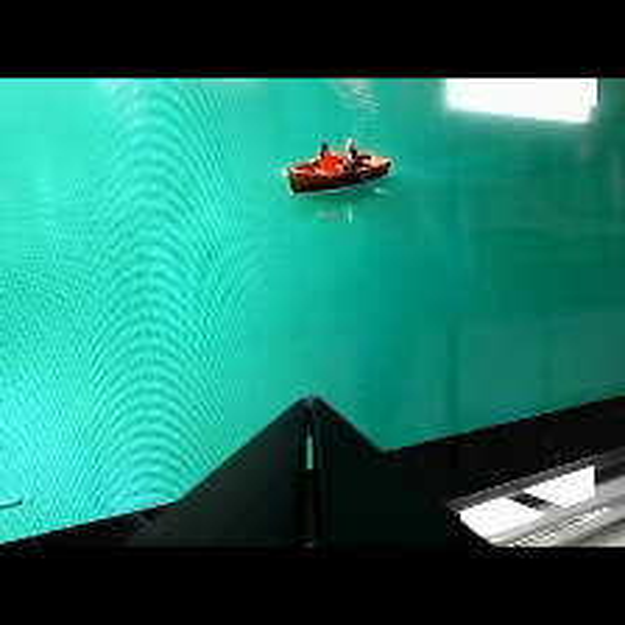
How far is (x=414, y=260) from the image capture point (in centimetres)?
38.1

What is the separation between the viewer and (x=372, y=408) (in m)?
0.37

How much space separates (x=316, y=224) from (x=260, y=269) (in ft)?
0.13

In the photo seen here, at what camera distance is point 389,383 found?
14.92 inches

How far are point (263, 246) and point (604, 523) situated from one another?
357mm

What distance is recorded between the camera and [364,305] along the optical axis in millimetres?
364

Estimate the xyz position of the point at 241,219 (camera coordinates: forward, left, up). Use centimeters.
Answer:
(32.1, 2.4, 5.0)

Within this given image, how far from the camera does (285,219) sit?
1.095 feet

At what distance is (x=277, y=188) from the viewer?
0.33 meters

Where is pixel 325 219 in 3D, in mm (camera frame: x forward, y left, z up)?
(346, -17, 54)

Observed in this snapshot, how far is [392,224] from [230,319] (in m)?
0.11

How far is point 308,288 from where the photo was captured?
34.4 cm

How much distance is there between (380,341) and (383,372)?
0.02 meters

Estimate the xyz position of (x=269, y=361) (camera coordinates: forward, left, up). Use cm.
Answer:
(33.5, 1.1, -1.9)

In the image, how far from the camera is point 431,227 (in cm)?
38.6

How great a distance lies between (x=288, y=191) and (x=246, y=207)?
0.083ft

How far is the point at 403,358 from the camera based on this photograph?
1.257ft
